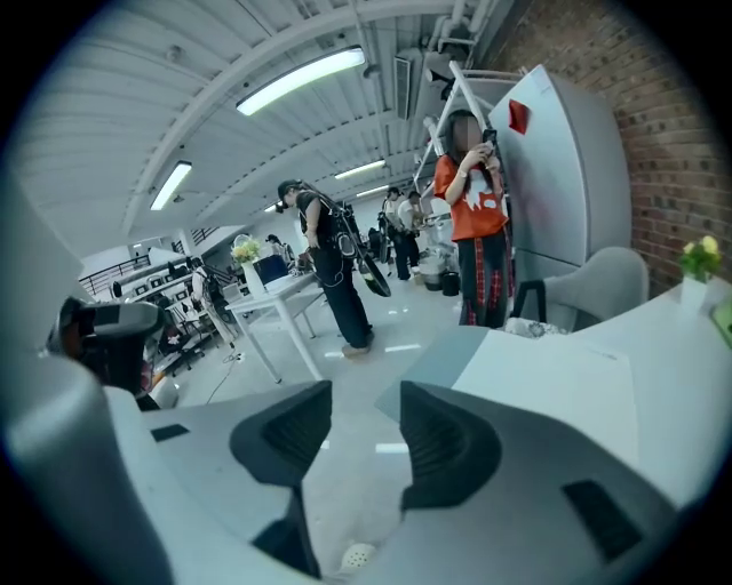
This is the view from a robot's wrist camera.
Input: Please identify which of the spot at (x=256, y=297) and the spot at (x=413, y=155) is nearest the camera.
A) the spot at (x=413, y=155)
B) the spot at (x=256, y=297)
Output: B
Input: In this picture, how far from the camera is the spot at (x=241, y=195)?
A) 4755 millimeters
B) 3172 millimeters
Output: B
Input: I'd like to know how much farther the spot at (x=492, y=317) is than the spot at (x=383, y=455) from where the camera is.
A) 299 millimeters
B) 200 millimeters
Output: A
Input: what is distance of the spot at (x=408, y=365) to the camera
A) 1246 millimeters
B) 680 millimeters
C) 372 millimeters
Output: A
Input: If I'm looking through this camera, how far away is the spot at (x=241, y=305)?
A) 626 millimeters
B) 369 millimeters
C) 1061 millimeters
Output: C
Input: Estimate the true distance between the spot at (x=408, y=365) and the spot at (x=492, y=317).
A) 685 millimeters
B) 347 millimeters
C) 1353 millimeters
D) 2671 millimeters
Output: A
